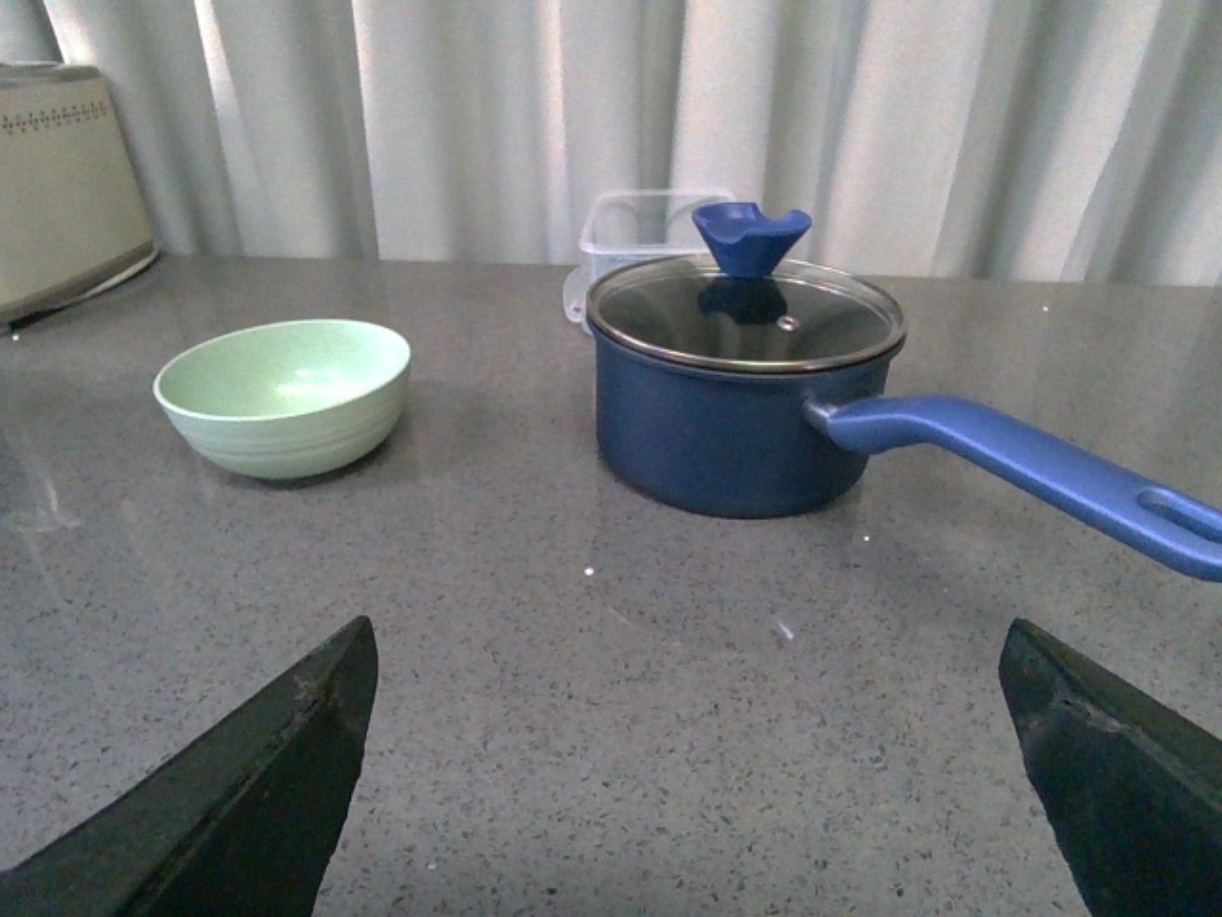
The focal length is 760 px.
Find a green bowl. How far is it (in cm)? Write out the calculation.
Location: (312, 415)
Opposite edges: (169, 417), (405, 383)
Apparent size = √((405 − 169)² + (417 − 383)²) = 238 px
Physical size ≈ 11.6 cm
Depth = focal length × physical size ÷ apparent size = 760 × 11.6 ÷ 238 = 37.0 cm
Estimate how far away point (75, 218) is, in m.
0.67
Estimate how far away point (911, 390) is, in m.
0.53
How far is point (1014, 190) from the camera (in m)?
0.74
